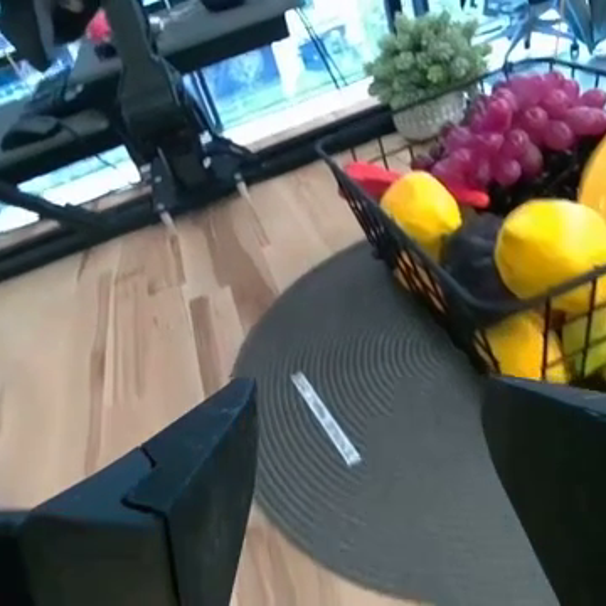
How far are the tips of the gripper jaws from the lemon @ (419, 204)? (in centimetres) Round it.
Something like 26 centimetres.
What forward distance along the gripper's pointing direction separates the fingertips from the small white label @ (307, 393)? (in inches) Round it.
Roughly 10 inches.
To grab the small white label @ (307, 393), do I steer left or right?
Pretty sure it's left.
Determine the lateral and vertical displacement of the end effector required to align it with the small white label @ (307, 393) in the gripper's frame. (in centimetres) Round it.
The gripper should go 2 centimetres left and 15 centimetres down.
